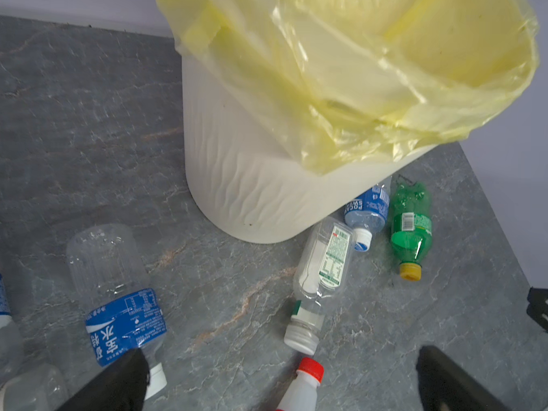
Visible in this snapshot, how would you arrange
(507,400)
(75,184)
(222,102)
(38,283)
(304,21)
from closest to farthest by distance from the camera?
(304,21) < (222,102) < (38,283) < (75,184) < (507,400)

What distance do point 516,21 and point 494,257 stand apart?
1.596 ft

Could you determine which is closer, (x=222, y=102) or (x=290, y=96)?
(x=290, y=96)

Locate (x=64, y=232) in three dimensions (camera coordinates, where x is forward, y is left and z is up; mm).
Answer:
(318, 242, -29)

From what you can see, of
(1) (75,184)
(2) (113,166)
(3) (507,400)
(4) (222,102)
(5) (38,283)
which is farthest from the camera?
(3) (507,400)

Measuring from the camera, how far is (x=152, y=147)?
394 mm

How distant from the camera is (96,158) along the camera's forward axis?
362mm

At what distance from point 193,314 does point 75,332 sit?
0.119 metres

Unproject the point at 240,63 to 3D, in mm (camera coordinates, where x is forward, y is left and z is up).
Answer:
(137, 17, 66)

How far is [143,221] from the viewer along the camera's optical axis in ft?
1.154

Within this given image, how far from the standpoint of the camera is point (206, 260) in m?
0.359

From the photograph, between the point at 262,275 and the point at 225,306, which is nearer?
the point at 225,306

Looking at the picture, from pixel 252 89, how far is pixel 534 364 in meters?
0.668

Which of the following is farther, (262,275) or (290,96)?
(262,275)

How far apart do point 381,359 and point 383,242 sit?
171mm

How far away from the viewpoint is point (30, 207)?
316 millimetres

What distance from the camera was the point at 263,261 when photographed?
384 mm

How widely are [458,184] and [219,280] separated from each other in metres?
0.555

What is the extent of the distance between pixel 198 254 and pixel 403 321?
0.327 meters

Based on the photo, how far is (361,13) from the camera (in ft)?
1.064

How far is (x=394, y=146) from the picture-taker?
0.493 ft

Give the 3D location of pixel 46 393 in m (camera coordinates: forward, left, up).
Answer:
(0.224, 0.187, -0.145)

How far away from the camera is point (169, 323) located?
318 mm
